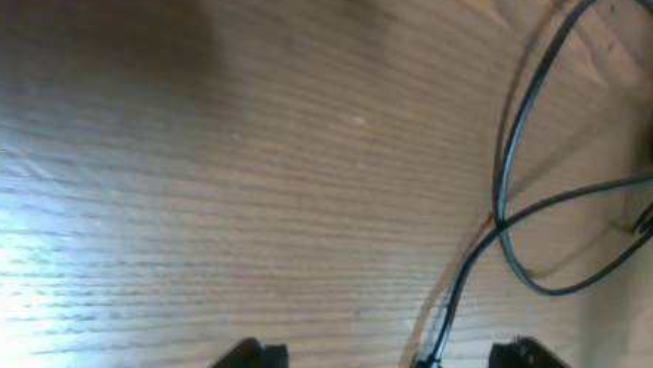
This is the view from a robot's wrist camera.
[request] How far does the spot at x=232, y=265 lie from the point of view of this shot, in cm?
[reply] Approx. 16.4 centimeters.
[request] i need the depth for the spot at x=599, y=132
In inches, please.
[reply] Approx. 10.3 inches.
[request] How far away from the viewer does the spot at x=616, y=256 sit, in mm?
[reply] Approx. 349 millimeters.
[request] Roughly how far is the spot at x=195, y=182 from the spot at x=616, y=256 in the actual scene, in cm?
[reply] Approx. 33.9 centimeters.
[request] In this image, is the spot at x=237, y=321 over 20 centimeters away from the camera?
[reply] No.
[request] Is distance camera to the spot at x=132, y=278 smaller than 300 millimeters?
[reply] Yes.
